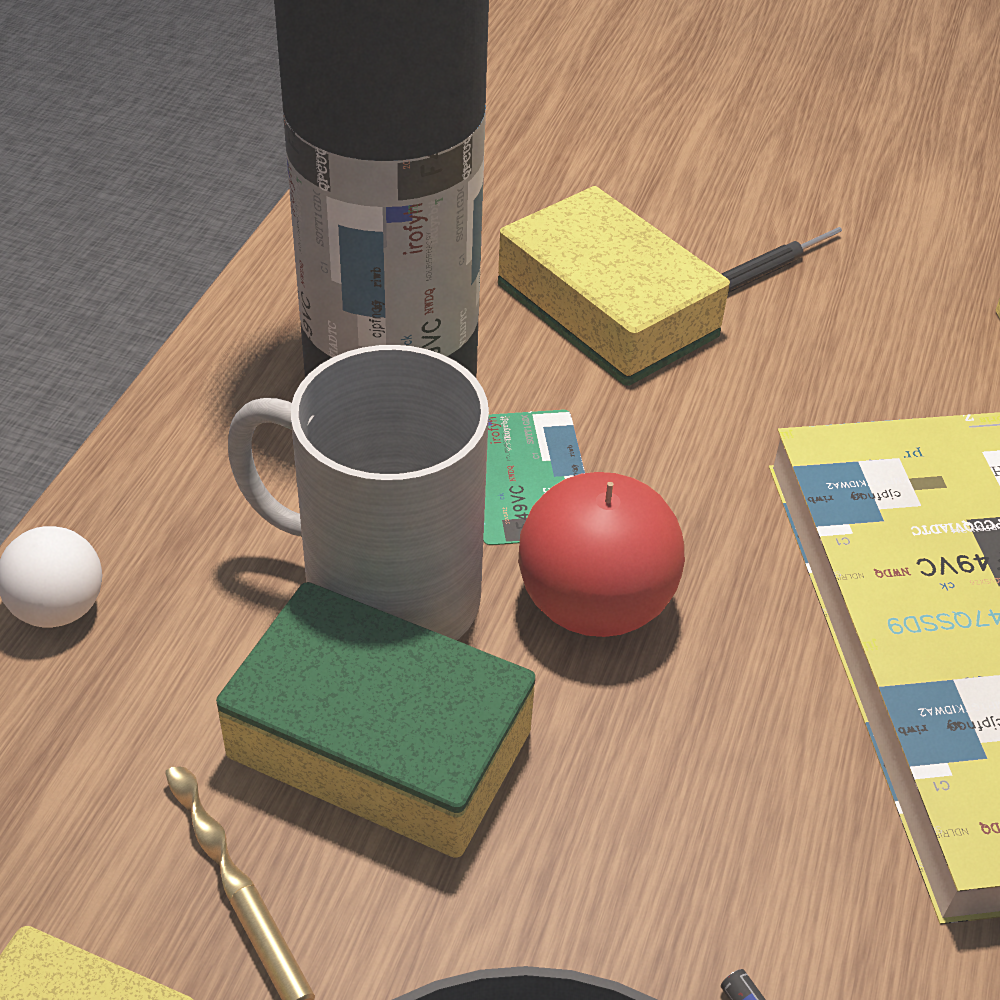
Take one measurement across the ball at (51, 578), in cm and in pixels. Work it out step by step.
Physical span: about 4.2 cm
Edge pixels: (51, 526), (51, 626)
Apparent span = 626 - 526 = 100 px
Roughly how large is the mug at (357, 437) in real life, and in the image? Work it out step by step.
Physical span: about 10.1 cm
Edge pixels: (351, 598), (361, 348)
Apparent span = sqrt((361 - 351)^2 + (598 - 348)^2) = 250 px
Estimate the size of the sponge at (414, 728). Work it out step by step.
Physical span: about 11.0 cm
Edge pixels: (248, 655), (507, 770)
Apparent span = sqrt((507 - 248)^2 + (770 - 655)^2) = 283 px
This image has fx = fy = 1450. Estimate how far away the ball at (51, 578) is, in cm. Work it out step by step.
Distance = focal length * physical span / apparent span = 1450 * 4.2 / 100 = 60.9 cm
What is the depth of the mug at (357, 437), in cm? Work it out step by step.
Distance = focal length * physical span / apparent span = 1450 * 10.1 / 250 = 58.6 cm
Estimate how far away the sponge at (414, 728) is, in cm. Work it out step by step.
Distance = focal length * physical span / apparent span = 1450 * 11.0 / 283 = 56.4 cm
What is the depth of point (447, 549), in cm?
57.6
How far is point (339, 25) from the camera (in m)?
0.558
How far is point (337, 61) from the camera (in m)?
0.570
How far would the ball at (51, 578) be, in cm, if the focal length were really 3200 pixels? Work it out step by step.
Distance = focal length * physical span / apparent span = 3200 * 4.2 / 100 = 134.4 cm
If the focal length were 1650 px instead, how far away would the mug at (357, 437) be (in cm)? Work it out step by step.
Distance = focal length * physical span / apparent span = 1650 * 10.1 / 250 = 66.7 cm
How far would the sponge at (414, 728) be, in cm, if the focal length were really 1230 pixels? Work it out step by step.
Distance = focal length * physical span / apparent span = 1230 * 11.0 / 283 = 47.8 cm
